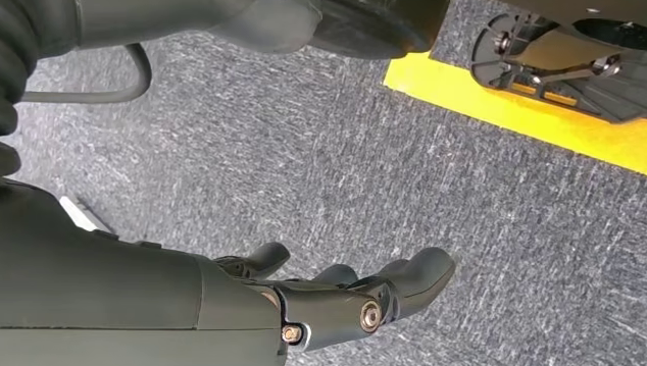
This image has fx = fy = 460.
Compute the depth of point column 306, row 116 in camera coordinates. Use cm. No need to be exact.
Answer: About 50 cm
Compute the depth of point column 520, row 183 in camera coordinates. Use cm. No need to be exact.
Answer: About 39 cm
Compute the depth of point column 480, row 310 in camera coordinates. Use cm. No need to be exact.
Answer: About 40 cm
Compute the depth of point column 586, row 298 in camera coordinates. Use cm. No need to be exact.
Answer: About 36 cm
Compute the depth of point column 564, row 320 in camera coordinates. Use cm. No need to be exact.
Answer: About 37 cm
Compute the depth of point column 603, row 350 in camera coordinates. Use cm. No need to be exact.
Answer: About 35 cm
